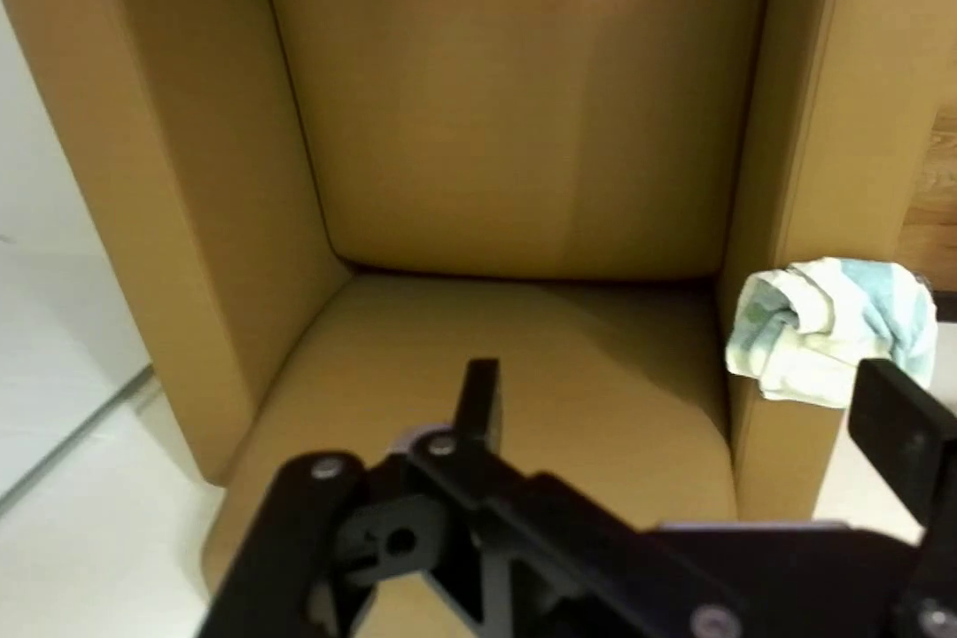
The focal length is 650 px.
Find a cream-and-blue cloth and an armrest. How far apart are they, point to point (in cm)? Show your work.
Cream-and-blue cloth: at (833, 311), depth: about 53.5 cm
Armrest: at (159, 72), depth: about 57.6 cm
Offset in the image plane: about 61.7 cm
Depth offset = 57.6 - 53.5 = 4.1 cm
Distance = sqrt(offset in the image plane^2 + depth offset^2) = sqrt(61.7^2 + 4.1^2) = 61.8 cm
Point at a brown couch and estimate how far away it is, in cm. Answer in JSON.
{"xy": [411, 184], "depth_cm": 81.7}
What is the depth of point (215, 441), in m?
0.78
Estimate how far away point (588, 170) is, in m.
0.78
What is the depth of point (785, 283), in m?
0.55
